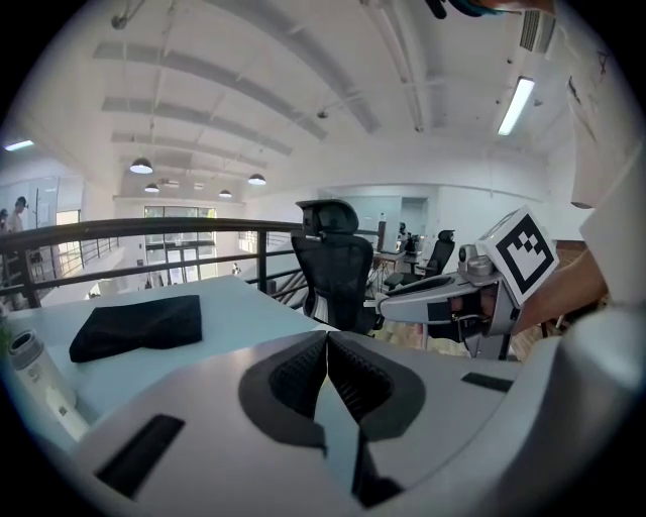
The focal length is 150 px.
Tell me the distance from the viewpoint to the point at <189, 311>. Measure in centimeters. about 30.5 cm
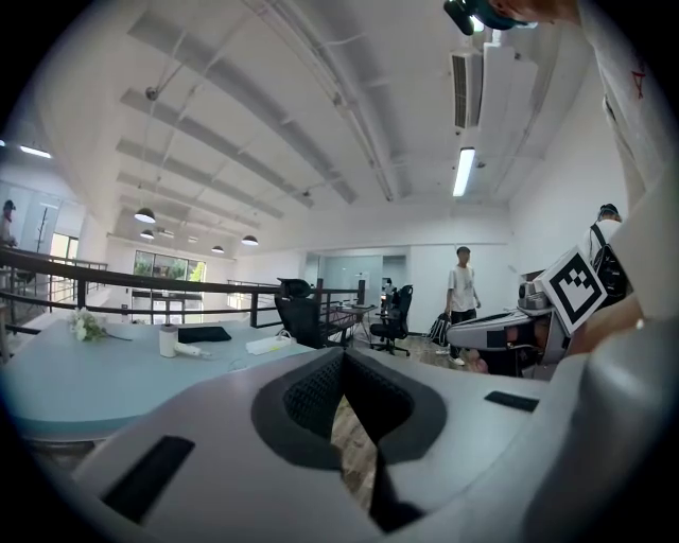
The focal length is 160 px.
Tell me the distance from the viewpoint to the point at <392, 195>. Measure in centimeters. about 375.9 cm
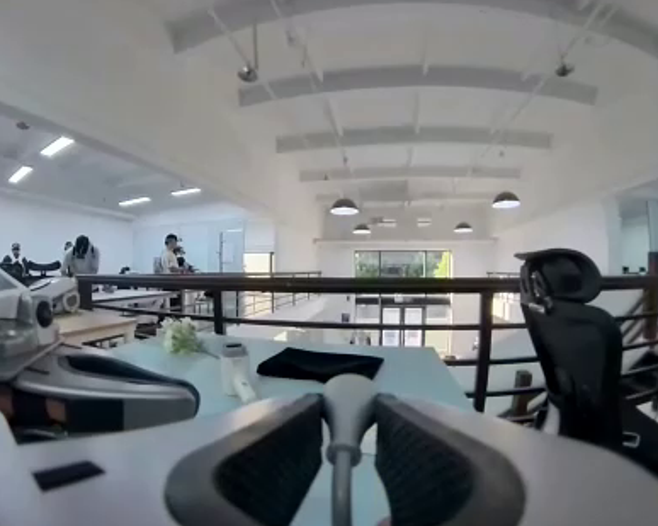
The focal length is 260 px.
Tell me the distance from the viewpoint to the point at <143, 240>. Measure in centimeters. about 585.4 cm
